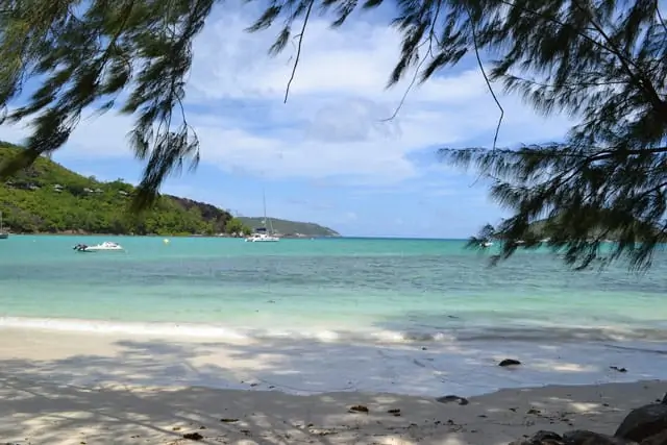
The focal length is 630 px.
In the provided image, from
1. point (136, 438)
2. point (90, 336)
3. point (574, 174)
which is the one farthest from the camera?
point (90, 336)

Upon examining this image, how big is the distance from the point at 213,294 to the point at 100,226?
47.2 feet

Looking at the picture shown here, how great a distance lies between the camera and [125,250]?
4597 centimetres

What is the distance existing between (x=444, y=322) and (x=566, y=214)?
9026mm

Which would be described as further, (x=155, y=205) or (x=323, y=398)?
(x=323, y=398)

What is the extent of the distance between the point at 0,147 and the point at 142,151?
488 mm

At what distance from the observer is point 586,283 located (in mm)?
21109

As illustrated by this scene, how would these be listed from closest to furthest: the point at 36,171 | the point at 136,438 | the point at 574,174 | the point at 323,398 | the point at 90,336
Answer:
the point at 36,171 < the point at 574,174 < the point at 136,438 < the point at 323,398 < the point at 90,336

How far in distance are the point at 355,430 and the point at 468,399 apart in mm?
1501

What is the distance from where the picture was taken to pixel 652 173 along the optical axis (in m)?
3.32

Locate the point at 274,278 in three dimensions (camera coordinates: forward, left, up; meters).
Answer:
(22.67, 2.12, -2.03)

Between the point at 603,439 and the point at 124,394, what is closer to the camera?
the point at 603,439

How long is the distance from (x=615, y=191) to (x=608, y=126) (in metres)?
0.40

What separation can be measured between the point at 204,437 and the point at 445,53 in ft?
9.34

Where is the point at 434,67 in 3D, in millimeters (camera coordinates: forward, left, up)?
(3256, -521, 804)

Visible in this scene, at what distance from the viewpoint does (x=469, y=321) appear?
40.4 feet

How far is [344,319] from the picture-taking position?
12367mm

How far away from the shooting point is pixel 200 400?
209 inches

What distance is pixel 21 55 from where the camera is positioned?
209 cm

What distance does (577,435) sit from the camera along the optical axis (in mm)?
2996

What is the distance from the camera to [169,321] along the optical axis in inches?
466

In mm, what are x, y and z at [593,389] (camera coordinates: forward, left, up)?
(5977, -2472, -1585)
